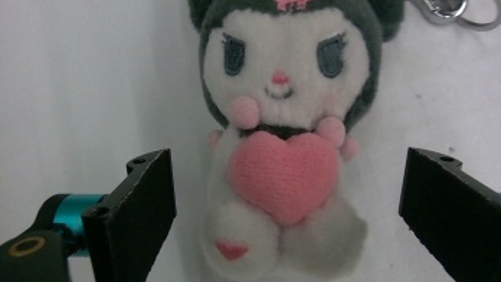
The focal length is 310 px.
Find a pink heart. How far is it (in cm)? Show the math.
Location: (282, 173)
Edges: (259, 206), (309, 134)
Size in pixels = sqrt((309 - 259)**2 + (206 - 134)**2) = 88 px
Real size ~ 2.4 cm
Distance from the camera = focal length * real size / size in pixels = 310 * 2.4 / 88 = 8.5 cm
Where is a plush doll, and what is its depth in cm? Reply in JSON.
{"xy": [294, 36], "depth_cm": 8.7}
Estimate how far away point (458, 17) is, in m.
0.143
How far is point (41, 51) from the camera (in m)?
0.145
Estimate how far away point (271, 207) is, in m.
0.083
